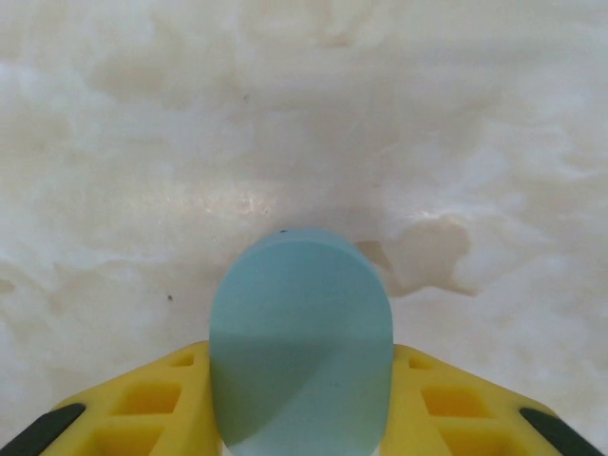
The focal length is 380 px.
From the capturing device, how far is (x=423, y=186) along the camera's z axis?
0.126 m

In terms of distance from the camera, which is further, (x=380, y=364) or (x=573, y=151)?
(x=573, y=151)

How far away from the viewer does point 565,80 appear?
0.121m

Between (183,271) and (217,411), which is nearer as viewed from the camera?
(217,411)

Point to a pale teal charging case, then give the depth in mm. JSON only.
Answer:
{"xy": [300, 294], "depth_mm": 77}

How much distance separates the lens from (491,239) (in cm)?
12.8

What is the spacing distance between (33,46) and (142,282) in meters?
0.087

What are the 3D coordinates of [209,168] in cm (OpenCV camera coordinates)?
(-3.0, -2.1, 12.7)

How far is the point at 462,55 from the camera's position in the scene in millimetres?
120

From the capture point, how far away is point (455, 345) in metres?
0.133

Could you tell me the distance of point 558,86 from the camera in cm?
12.1

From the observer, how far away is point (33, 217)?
13.0 centimetres

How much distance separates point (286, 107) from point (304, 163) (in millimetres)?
19

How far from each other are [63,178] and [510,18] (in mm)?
158

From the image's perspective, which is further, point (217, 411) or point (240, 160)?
point (240, 160)

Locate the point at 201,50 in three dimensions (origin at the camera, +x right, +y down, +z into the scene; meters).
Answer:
(-0.031, -0.059, 0.122)

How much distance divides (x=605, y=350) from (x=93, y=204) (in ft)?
0.617

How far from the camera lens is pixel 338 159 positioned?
4.94 inches
